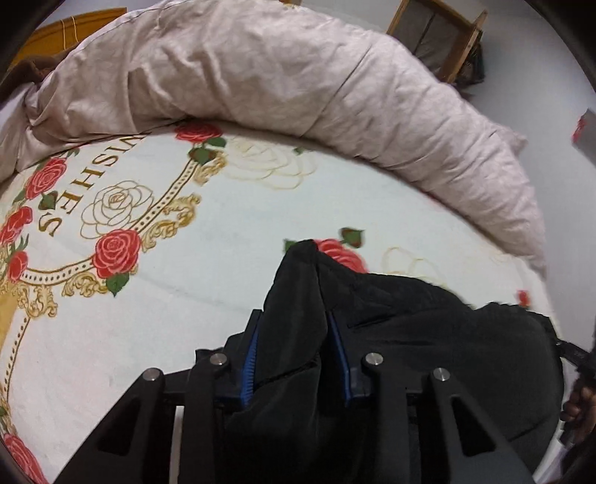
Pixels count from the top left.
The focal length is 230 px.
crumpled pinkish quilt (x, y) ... (279, 74)
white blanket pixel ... (231, 238)
